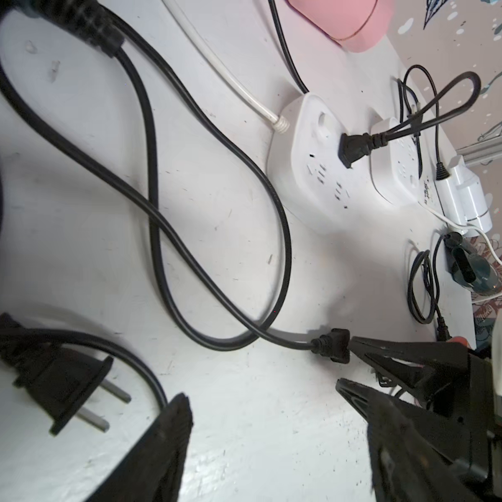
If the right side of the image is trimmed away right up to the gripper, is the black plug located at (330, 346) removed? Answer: yes
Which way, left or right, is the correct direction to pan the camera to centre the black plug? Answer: right
